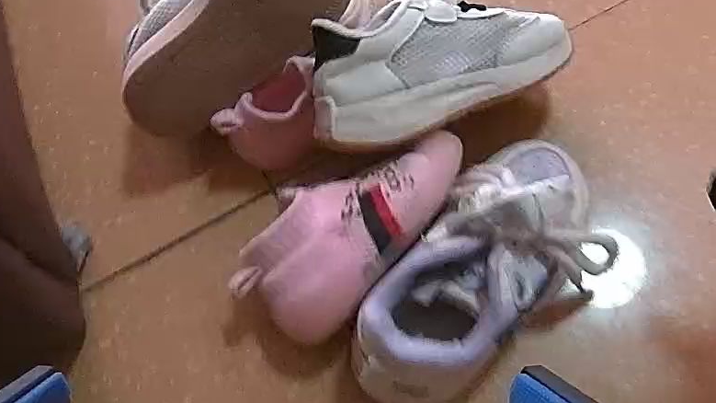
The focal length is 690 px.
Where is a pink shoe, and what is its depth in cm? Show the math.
Pixel: (335, 236)
Edge pixels: (310, 187), (396, 259)
Span in the image = √((396 − 310)² + (259 − 187)²) = 112 px
Real span ≈ 5.7 cm
Depth = focal length × real span / span in the image = 690 × 5.7 / 112 = 35.1 cm
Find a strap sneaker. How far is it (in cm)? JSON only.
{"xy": [432, 57], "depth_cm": 33.8}
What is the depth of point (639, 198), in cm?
36.5
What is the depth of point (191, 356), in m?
0.378
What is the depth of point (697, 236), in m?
0.347
